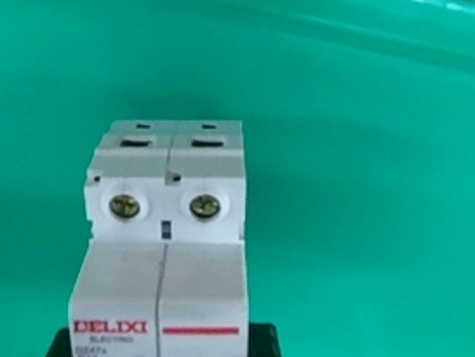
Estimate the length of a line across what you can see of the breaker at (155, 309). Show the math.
Actual span ≈ 3.6 cm
Endpoints: (70, 309), (247, 309)
Span in the image = 247 - 70 = 177 px
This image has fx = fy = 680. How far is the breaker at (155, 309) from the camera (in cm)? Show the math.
Distance from the camera = focal length × actual span / span in the image = 680 × 3.6 / 177 = 13.8 cm
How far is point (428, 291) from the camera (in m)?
0.234
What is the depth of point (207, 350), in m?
0.136
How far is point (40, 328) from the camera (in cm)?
25.0
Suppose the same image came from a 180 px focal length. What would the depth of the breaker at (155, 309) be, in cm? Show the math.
Distance from the camera = focal length × actual span / span in the image = 180 × 3.6 / 177 = 3.7 cm
